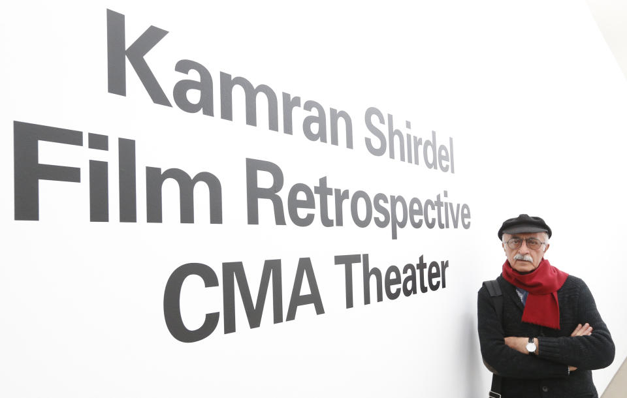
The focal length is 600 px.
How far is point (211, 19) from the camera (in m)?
1.422
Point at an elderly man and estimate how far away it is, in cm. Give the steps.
Pixel: (539, 321)
Edges: (513, 219), (560, 397)
Size in pixels = sqrt((560 - 513)^2 + (397 - 219)^2) = 184 px
Actual size ≈ 64.8 cm
Depth = focal length * actual size / size in pixels = 600 * 64.8 / 184 = 211.3 cm
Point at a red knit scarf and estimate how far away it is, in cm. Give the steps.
Pixel: (539, 292)
Edges: (507, 260), (554, 328)
Size in pixels = sqrt((554 - 507)^2 + (328 - 260)^2) = 83 px
Actual size ≈ 29.2 cm
Depth = focal length * actual size / size in pixels = 600 * 29.2 / 83 = 211.1 cm
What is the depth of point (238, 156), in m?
1.433
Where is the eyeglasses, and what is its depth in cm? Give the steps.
Pixel: (528, 241)
Edges: (507, 242), (545, 243)
Size in pixels = sqrt((545 - 507)^2 + (243 - 242)^2) = 38 px
Actual size ≈ 14.0 cm
Depth = focal length * actual size / size in pixels = 600 * 14.0 / 38 = 221.1 cm
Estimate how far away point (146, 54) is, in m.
1.305
